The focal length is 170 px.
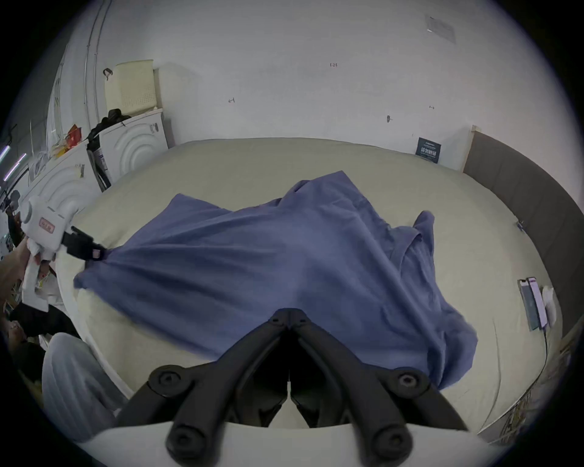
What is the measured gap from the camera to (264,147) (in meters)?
0.718

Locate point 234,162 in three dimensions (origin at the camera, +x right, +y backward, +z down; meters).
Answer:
(-0.202, -0.550, -0.250)

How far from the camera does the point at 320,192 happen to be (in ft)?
0.996

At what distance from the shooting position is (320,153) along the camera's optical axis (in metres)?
0.616

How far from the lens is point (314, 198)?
0.294 meters

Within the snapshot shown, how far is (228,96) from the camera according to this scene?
2.751ft

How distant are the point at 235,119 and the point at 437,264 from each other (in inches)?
49.24

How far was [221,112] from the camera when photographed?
36.24 inches

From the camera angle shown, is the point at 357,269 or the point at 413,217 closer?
the point at 357,269

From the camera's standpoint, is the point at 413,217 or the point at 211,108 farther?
the point at 211,108

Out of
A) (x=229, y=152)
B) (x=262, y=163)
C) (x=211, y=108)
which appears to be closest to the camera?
(x=262, y=163)

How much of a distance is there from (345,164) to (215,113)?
1010mm

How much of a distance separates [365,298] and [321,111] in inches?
39.82

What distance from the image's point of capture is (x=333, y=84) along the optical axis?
2.304 feet

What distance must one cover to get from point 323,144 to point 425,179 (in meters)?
0.489

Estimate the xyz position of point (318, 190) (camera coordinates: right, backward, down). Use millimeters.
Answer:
(48, -307, -80)

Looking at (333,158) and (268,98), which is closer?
(333,158)

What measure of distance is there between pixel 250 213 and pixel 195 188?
0.251m

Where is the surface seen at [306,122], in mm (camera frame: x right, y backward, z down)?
(86, -885, -661)

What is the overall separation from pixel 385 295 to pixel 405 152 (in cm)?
105.2

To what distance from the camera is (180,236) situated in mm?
228

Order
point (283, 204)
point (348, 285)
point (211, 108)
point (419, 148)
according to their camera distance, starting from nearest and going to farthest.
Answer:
point (348, 285)
point (283, 204)
point (419, 148)
point (211, 108)

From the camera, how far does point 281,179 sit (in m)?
0.428
